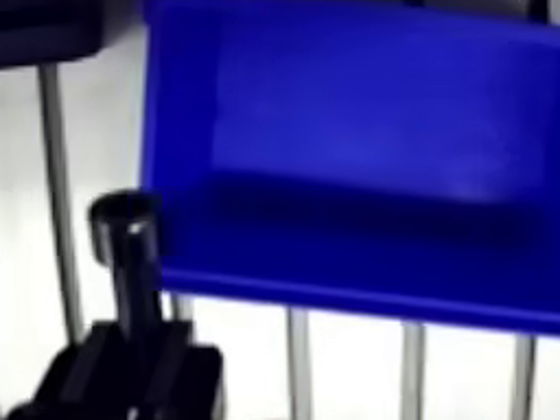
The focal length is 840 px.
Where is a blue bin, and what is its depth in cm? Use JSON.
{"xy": [386, 143], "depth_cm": 33.4}
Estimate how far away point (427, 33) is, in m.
0.318
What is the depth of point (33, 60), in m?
0.301
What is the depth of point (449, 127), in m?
0.330
